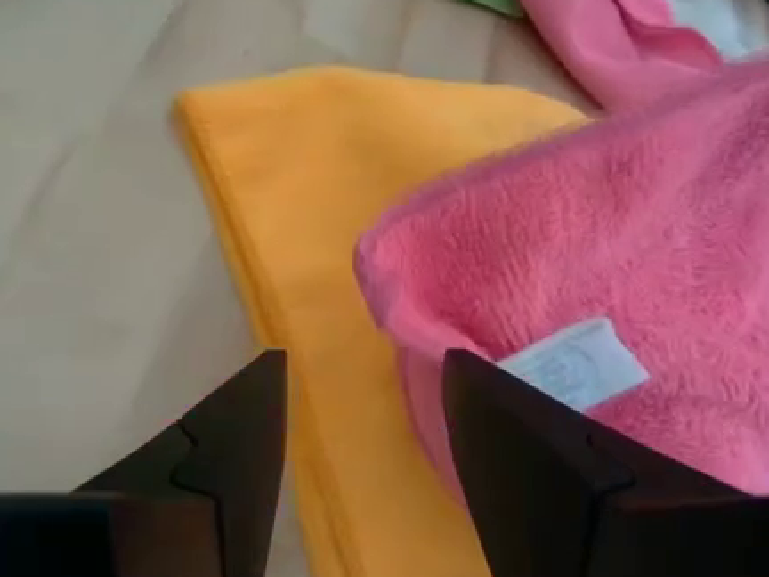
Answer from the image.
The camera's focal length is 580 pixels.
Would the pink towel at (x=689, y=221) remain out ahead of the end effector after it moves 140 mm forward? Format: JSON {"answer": false}
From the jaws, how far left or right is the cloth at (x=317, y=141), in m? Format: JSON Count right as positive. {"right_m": -0.012}
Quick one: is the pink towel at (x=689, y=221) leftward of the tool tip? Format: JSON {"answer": false}
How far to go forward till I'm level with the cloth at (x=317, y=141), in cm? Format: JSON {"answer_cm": 12.5}
